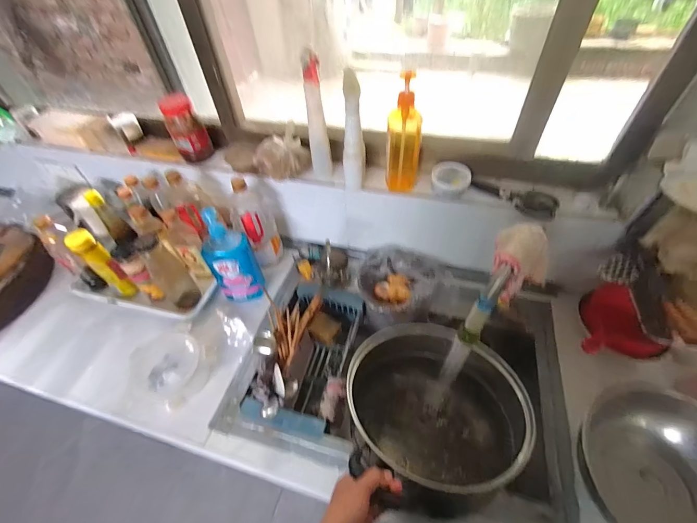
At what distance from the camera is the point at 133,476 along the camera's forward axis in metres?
1.467

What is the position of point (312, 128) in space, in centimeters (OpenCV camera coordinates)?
(-8.5, -31.3, 74.4)

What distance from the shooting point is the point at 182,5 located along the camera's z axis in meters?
0.705

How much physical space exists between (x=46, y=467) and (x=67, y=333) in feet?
3.448

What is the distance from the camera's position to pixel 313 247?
97.1cm

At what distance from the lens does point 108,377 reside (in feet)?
2.725

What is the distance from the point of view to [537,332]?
781 millimetres

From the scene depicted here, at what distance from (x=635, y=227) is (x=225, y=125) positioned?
3.402 feet

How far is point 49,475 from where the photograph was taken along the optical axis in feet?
4.587

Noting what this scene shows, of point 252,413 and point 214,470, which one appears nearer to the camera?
point 252,413

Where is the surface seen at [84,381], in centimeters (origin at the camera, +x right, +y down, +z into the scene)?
(-67.3, 30.4, 80.7)

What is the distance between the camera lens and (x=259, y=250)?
0.893 m

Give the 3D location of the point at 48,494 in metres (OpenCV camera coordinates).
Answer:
(-1.293, 1.003, 1.366)

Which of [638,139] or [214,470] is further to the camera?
[214,470]

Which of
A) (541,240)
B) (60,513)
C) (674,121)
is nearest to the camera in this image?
(541,240)

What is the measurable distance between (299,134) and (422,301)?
1.786ft

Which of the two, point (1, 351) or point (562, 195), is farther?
point (1, 351)

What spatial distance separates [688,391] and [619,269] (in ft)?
0.988

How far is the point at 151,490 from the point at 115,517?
155mm

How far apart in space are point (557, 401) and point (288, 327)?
0.610 m

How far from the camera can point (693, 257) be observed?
0.533 m

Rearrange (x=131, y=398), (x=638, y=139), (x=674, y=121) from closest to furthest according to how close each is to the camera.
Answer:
(x=674, y=121), (x=638, y=139), (x=131, y=398)

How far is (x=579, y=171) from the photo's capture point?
72.3 centimetres
